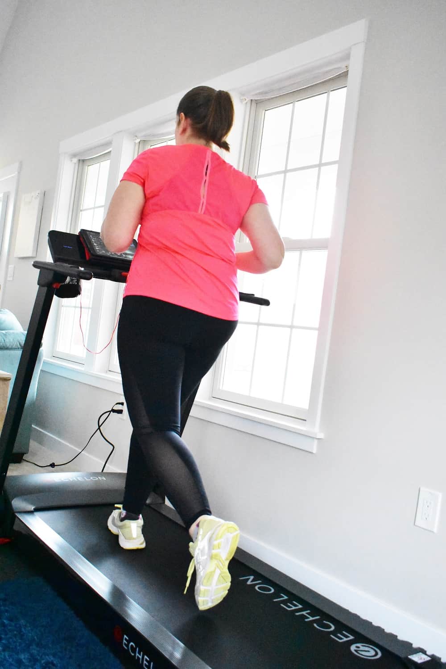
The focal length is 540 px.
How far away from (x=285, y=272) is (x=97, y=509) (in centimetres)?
120

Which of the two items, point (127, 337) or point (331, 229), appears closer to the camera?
point (127, 337)

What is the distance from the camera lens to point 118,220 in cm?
139

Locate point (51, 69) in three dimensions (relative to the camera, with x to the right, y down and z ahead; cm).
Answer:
(-129, -200, 408)

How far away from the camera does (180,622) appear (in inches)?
52.1

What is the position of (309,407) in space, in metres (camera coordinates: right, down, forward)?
(0.31, 0.26, 1.96)

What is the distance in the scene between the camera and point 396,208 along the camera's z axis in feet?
5.87

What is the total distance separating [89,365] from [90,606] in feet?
6.37

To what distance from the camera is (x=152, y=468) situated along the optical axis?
1324mm

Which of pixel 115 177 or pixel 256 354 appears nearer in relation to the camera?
pixel 256 354

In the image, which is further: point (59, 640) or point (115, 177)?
point (115, 177)

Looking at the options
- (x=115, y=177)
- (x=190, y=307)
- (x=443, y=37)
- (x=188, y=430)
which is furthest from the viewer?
(x=115, y=177)

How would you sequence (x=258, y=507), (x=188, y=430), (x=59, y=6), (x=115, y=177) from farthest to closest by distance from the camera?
(x=59, y=6)
(x=115, y=177)
(x=188, y=430)
(x=258, y=507)

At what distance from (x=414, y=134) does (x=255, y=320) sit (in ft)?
3.22

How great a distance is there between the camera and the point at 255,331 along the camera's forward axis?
94.2 inches

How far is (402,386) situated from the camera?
1710 mm

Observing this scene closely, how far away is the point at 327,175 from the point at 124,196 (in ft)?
3.52

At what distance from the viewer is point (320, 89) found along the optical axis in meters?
2.25

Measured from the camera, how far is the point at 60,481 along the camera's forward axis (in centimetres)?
220

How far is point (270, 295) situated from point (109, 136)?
5.51 ft

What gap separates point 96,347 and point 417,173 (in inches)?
83.1

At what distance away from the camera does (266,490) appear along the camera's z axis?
2.06 metres

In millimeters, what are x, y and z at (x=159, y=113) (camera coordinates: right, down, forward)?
(-336, -1181, 2889)
